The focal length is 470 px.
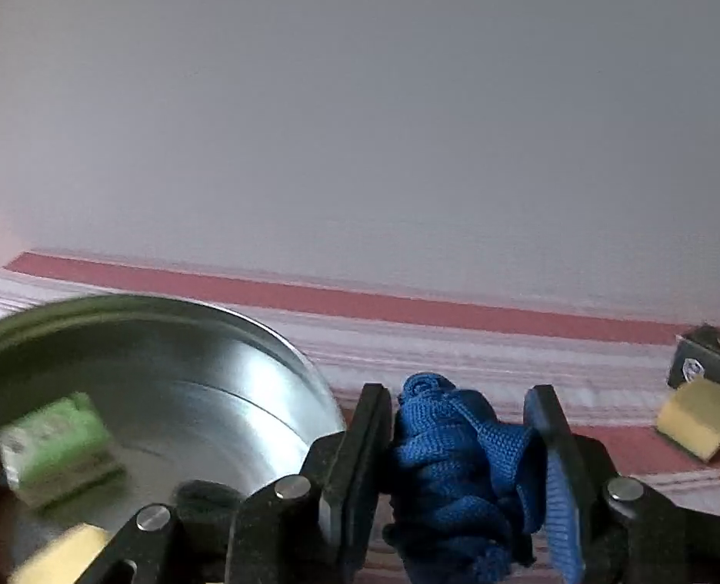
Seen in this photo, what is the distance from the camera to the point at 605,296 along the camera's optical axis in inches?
18.51

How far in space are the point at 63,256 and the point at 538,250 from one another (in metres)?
0.534

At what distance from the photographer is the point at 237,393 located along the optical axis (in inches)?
10.74

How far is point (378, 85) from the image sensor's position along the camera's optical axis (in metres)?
0.393

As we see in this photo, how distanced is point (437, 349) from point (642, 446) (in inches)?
6.84

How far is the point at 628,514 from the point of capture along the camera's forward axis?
0.203ft

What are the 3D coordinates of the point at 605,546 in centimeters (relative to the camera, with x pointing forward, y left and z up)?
(6.1, -3.7, -4.2)

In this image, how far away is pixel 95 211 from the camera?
18.35 inches

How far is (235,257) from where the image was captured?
18.84 inches

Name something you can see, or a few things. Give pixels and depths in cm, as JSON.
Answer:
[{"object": "blue cloth", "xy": [461, 496], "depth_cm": 9.0}, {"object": "metal bowl", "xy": [265, 354], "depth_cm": 25.1}, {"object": "plain pale wall", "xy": [450, 54], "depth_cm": 37.5}]

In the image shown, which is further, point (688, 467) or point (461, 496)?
point (688, 467)

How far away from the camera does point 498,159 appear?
1.360 feet

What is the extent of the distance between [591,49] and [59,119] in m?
0.550

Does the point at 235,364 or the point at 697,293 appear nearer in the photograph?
the point at 235,364

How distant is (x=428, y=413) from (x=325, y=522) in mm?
38

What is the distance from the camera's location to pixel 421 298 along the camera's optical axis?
0.450m

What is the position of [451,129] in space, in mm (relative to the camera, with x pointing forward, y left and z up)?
(406, -79, 147)

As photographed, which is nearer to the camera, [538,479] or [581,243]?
[538,479]
